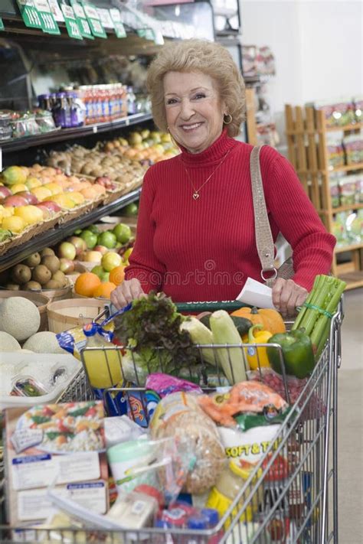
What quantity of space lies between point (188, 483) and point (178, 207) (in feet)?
4.72

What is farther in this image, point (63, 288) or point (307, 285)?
point (63, 288)

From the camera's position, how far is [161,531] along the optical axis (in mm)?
1204

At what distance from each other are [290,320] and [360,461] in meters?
1.97

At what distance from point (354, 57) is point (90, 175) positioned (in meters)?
4.30

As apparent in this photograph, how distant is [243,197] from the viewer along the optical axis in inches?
106

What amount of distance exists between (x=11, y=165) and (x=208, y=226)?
7.98 feet

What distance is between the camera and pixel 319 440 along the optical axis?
67.7 inches

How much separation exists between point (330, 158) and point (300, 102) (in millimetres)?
1291

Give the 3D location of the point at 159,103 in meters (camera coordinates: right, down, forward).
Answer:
(-0.08, -0.58, 2.78)

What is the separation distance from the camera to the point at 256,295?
83.6 inches

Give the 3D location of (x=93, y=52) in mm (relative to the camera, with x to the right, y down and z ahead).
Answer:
(-648, -1624, 5918)

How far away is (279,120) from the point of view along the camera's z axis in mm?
8273

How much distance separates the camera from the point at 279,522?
1.45 metres

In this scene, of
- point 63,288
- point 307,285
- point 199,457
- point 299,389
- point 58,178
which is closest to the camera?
point 199,457

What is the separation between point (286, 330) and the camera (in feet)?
6.85

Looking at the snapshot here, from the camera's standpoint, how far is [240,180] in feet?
8.88

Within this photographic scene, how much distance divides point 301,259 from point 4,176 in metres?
2.12

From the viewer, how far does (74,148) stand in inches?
214

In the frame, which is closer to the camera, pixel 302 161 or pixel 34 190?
pixel 34 190

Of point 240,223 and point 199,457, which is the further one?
point 240,223

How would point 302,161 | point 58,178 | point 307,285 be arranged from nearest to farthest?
point 307,285, point 58,178, point 302,161

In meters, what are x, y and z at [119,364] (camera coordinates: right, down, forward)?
(-0.14, 0.22, 1.86)
